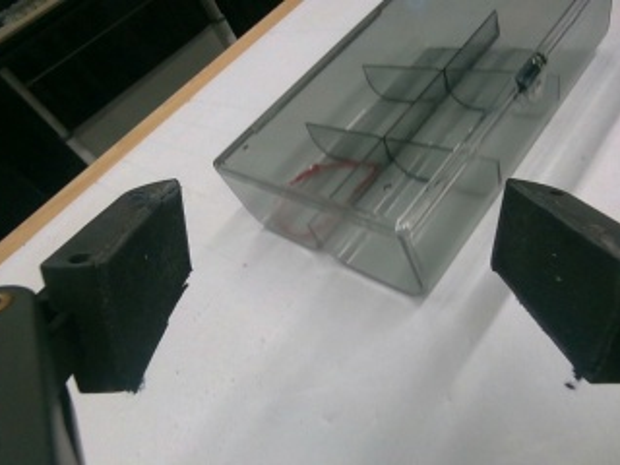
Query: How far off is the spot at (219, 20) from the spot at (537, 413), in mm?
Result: 1863 mm
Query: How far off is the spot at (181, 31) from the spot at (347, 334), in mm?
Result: 1809 mm
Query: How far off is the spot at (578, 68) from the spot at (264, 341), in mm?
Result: 207 mm
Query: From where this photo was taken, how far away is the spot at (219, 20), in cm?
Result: 169.6 cm
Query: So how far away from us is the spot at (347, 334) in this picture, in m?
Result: 0.178 m
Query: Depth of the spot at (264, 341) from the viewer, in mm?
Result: 194 mm
